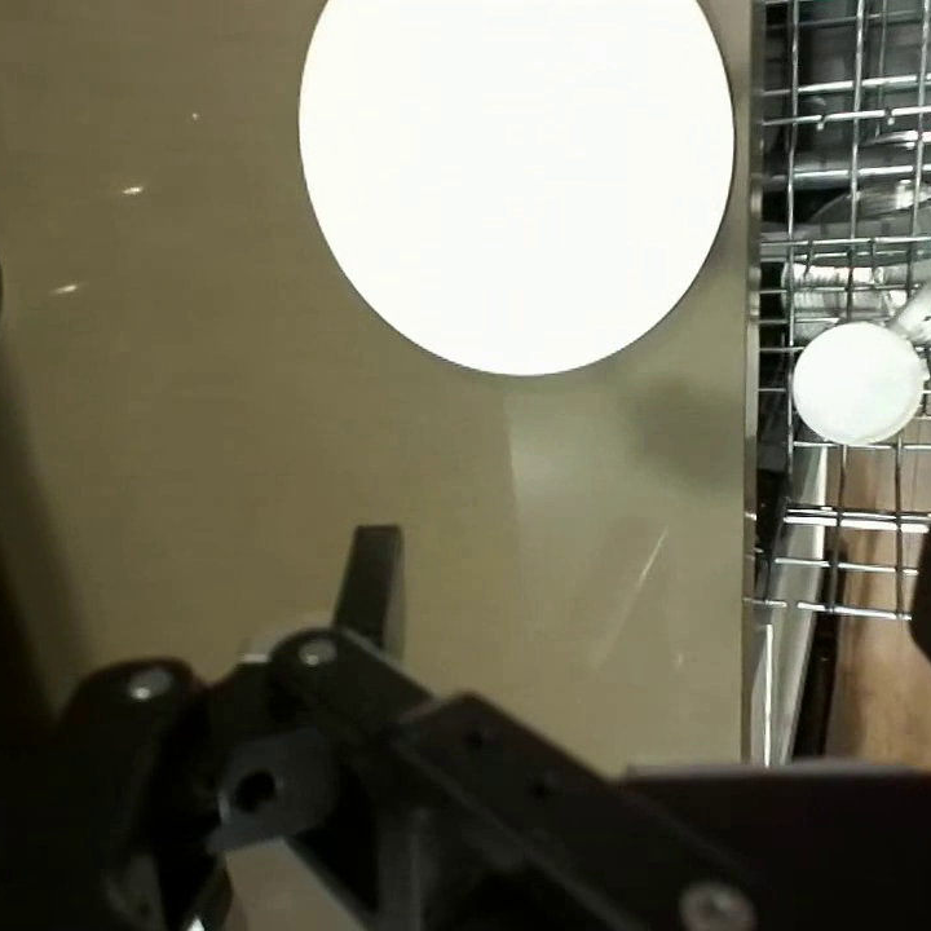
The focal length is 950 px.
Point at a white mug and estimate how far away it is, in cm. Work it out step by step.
Location: (856, 384)
Edges: (856, 321), (904, 427)
Span in the image = sqrt((904 - 856)^2 + (427 - 321)^2) = 116 px
Real span ≈ 7.7 cm
Distance from the camera = focal length * real span / span in the image = 950 * 7.7 / 116 = 63.1 cm
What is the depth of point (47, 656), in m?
0.704
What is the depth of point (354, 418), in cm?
51.6
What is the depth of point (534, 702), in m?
0.547
